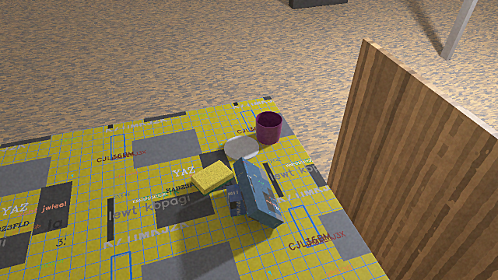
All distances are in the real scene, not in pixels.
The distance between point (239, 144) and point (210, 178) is 15.9 cm.
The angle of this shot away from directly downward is 48°.
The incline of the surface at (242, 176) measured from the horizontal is 42°.
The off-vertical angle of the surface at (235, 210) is 0°.
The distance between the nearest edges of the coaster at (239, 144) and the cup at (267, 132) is 0.7 cm.
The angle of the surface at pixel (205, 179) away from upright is 90°.
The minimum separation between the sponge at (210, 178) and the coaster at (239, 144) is 4.0 cm.
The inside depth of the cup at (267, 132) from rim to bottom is 6.1 cm.
